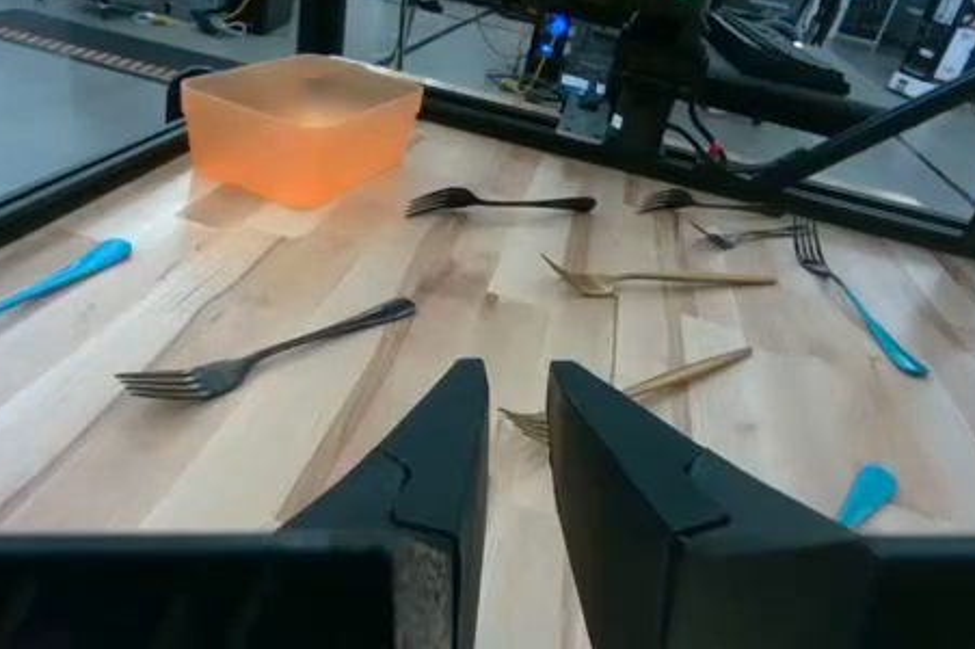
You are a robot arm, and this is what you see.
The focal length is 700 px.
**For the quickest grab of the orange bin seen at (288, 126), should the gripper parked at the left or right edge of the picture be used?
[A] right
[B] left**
B

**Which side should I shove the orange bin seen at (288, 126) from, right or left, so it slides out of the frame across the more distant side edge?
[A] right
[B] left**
B

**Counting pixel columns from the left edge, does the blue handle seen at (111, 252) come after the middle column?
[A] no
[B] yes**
A

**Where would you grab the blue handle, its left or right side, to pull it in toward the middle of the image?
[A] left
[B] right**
B

